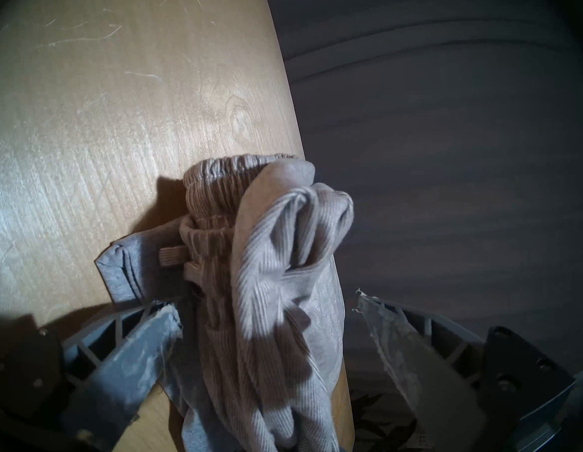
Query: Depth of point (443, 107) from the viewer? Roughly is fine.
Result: around 74cm
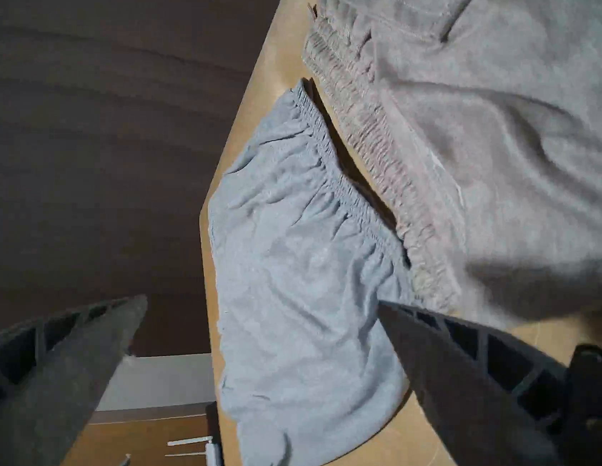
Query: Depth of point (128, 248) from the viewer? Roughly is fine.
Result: around 176cm
